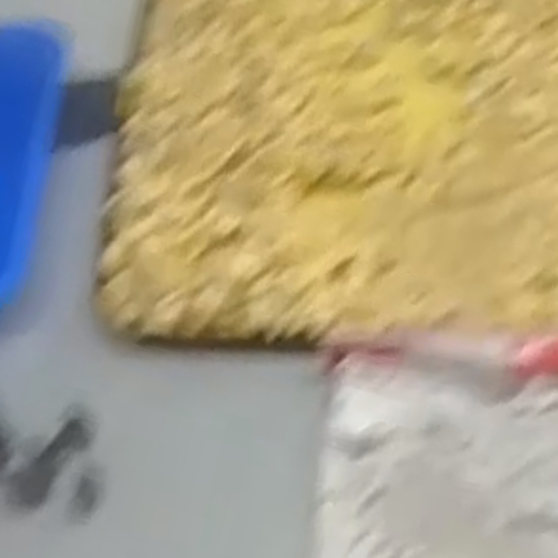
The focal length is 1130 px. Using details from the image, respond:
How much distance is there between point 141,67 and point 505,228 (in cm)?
18.9

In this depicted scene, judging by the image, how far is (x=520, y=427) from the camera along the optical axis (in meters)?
0.425

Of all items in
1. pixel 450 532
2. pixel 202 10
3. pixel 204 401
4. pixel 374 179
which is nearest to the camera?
pixel 450 532

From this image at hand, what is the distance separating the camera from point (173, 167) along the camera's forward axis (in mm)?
497

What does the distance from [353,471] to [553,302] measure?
108mm

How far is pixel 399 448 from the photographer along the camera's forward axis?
1.408ft

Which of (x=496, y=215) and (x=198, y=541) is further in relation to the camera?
(x=496, y=215)

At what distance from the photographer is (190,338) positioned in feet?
1.517

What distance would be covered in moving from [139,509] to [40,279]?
0.359ft

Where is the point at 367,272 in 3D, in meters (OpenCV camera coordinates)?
(0.036, -0.003, 0.465)

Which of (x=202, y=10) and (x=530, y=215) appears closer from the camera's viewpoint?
(x=530, y=215)

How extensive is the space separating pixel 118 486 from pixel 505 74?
26.0 cm

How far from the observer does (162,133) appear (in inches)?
19.96

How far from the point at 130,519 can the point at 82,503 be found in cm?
1.9

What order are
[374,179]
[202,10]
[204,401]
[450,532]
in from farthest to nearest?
[202,10] → [374,179] → [204,401] → [450,532]

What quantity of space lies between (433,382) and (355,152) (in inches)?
4.81

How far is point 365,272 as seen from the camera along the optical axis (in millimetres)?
465

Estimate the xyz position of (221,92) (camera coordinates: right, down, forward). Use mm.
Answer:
(-26, -86, 520)

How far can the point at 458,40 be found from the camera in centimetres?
54.6

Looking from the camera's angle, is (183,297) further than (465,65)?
No

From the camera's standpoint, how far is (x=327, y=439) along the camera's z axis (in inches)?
17.05

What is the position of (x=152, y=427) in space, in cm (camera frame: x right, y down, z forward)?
(-4.8, 5.7, 44.6)

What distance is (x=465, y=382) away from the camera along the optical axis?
43.4cm
